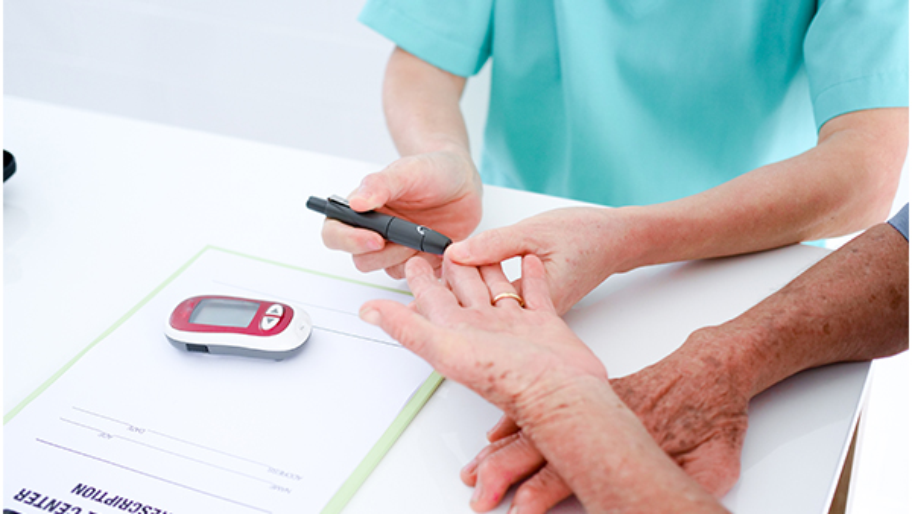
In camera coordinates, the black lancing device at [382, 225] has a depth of 25 in.
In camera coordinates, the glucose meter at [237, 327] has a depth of 23 in.
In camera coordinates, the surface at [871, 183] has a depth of 29 in.
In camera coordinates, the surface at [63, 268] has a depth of 26 in.
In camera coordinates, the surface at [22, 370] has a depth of 23 in.
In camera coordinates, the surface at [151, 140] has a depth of 33 in.
